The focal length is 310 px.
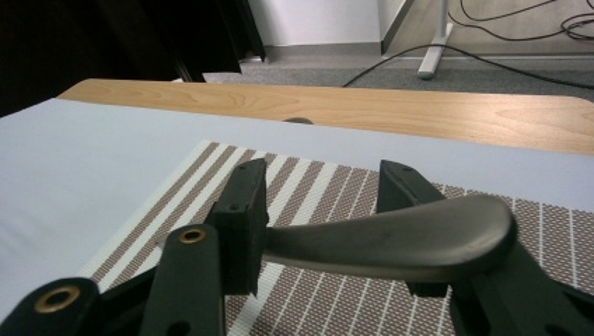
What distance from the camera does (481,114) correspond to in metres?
0.268

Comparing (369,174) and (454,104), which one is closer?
(369,174)

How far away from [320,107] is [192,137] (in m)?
0.141

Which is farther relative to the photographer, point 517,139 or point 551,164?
point 517,139

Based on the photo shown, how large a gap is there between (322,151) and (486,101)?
16.2 cm

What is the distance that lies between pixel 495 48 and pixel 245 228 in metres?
1.755

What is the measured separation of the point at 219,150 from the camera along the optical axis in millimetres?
293

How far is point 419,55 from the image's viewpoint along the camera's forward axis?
5.105 feet

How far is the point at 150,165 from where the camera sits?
30.5cm

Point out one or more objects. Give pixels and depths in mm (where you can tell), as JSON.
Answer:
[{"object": "metal knife", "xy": [391, 237]}, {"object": "bare wooden strip", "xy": [420, 116], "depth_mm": 285}]

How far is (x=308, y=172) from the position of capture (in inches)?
9.47

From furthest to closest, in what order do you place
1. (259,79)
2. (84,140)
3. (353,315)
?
(259,79) → (84,140) → (353,315)

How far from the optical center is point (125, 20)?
53.61 inches

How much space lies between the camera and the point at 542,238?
0.161 metres

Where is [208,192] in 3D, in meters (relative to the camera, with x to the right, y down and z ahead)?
(-0.074, 0.021, 0.254)

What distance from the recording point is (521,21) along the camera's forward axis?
1.528 m

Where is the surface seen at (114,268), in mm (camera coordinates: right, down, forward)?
(-134, 74, 222)

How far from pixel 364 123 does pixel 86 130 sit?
36.4 centimetres
